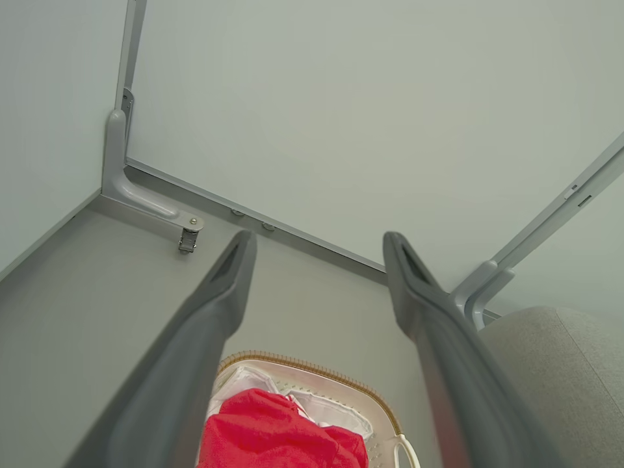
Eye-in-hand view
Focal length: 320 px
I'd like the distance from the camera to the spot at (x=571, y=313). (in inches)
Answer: Close to 23.5 inches.
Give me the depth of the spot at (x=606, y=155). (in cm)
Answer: 66.7 centimetres.
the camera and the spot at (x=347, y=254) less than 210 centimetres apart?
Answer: Yes.
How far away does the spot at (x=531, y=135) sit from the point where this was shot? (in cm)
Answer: About 64.9 centimetres from the camera.
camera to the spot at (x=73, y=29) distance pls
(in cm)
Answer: Roughly 36.3 centimetres from the viewpoint.
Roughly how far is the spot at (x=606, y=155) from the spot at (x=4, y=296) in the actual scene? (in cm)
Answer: Approximately 118.4 centimetres.
